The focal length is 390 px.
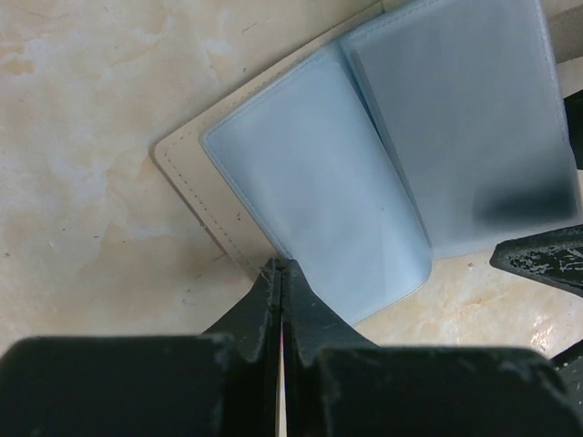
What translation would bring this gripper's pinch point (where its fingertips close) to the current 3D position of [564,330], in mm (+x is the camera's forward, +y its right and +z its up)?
(91, 169, -48)

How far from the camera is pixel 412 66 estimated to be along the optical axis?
133 millimetres

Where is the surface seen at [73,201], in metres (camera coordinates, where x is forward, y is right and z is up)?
(0.122, -0.069, 0.005)

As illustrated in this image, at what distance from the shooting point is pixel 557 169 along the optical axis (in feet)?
0.442

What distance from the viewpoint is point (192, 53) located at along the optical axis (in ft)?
0.419

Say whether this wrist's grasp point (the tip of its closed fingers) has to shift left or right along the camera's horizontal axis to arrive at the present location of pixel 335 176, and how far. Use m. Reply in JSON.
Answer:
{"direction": "right", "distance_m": 0.020}

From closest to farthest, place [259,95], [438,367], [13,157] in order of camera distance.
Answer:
1. [438,367]
2. [13,157]
3. [259,95]

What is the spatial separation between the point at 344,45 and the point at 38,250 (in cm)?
12.3

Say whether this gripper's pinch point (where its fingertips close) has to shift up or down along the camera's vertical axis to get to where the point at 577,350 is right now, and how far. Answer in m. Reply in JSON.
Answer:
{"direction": "down", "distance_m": 0.064}

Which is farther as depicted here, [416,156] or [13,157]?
[416,156]

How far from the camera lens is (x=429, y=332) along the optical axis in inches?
7.70

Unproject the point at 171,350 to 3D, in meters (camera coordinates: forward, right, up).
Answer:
(0.033, -0.010, -0.011)

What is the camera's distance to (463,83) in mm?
130

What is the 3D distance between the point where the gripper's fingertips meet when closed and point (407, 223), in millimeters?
54

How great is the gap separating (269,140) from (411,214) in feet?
0.214

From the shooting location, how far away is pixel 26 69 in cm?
11.1

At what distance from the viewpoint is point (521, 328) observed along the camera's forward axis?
0.223 metres

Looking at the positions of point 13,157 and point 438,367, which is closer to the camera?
point 438,367

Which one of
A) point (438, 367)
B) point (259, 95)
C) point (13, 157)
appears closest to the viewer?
point (438, 367)

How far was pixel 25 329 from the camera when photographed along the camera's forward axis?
12.4 centimetres

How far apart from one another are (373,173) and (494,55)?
0.054 metres

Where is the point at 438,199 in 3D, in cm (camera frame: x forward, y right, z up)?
(15.2, 5.6, 0.7)

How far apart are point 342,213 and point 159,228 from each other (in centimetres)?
6.7

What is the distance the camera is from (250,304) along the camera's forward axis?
0.327 ft

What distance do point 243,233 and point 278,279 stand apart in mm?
29

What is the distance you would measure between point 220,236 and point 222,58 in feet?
0.202

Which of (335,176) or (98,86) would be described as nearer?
(98,86)
